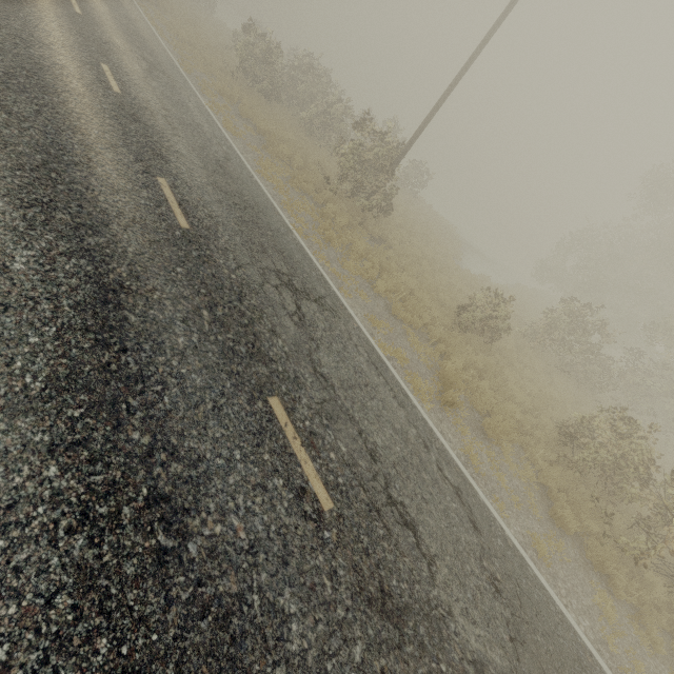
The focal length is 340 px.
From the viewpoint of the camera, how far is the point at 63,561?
2.80 metres

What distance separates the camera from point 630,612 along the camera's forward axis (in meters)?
7.21

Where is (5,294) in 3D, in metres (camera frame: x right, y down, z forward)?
(-3.92, -0.50, 3.99)

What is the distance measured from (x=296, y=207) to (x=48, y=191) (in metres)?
7.34

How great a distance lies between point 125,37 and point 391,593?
19013 mm

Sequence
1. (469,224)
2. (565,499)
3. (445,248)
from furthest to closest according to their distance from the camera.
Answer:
(469,224) > (445,248) > (565,499)

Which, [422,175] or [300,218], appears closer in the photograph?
[300,218]

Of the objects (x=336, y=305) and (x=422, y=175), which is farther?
(x=422, y=175)

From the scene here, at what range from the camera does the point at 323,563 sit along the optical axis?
3930mm

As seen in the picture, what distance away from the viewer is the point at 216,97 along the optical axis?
15195 mm

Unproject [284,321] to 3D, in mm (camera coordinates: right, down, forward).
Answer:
(-1023, -300, 6613)

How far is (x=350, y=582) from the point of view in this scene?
13.0ft

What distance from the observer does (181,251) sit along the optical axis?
624 centimetres

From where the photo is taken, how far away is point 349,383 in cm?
650

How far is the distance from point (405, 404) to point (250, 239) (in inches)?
206

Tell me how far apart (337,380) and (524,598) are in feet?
15.2

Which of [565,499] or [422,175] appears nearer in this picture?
[565,499]

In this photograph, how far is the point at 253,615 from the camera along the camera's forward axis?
10.6 feet

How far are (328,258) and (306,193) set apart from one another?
4689mm

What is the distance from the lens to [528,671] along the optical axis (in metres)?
4.55

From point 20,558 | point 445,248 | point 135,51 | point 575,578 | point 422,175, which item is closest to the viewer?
point 20,558

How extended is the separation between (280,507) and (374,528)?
1436mm
